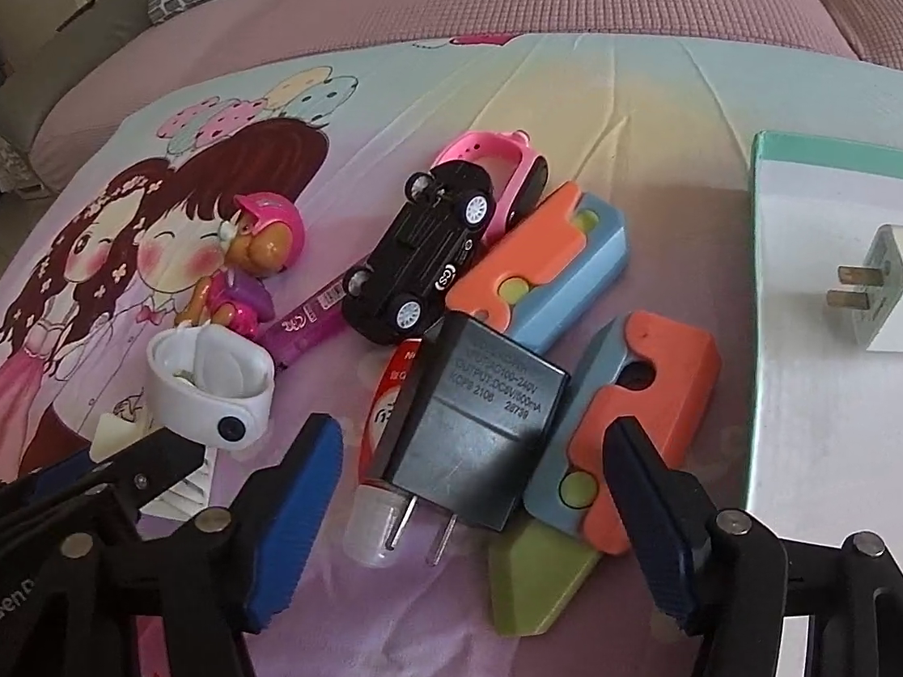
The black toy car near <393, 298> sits 7 inches from the camera.
